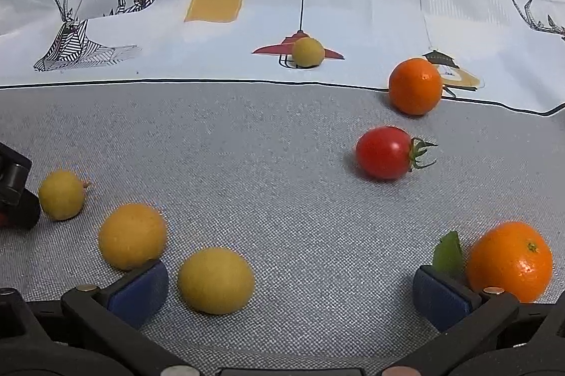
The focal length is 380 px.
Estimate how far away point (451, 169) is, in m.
0.21
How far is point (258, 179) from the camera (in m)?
0.20
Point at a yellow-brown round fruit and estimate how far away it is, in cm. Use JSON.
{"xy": [62, 192], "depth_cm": 16.4}
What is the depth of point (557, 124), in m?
0.26
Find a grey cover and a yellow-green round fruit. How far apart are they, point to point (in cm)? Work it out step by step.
Grey cover: at (335, 244), depth: about 16.5 cm
Yellow-green round fruit: at (215, 280), depth: about 13.0 cm
Difference across the image: about 4.7 cm
Depth difference = 16.5 - 13.0 = 3.5 cm
Distance = sqrt(difference across the image^2 + depth difference^2) = sqrt(4.7^2 + 3.5^2) = 5.9 cm
